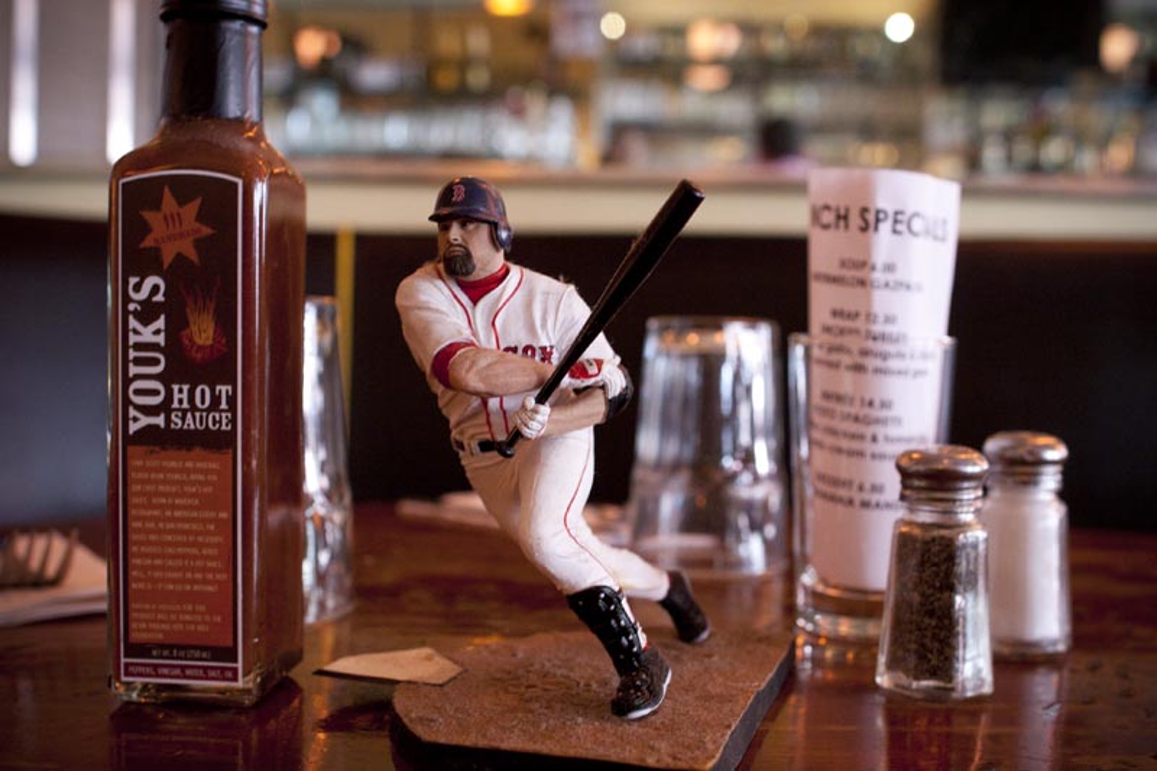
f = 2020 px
Question: How long is the upside-down glass at x=324, y=467 from one end to the other? Roughly is fine. Don't use digits.
Answer: five inches

Question: Which is physically bigger? the baseball bat or the white paper at x=872, y=352
Answer: the white paper

Question: I'm curious how long the baseball player figurine is. Roughly is fine. Don't use digits.
Answer: six inches

Question: Estimate the camera's range to the white paper at x=872, y=352. Roughly is fine. Don't use digits.
Answer: twenty-nine inches

Question: From the upside-down glass at x=324, y=467, how far is the baseball bat at x=621, y=287? Roughly is fine. Don't use digits.
Answer: eleven inches

Question: Would you mind estimating how wide the white paper at x=872, y=352 is? Roughly is fine. Don't use digits.
Answer: two inches

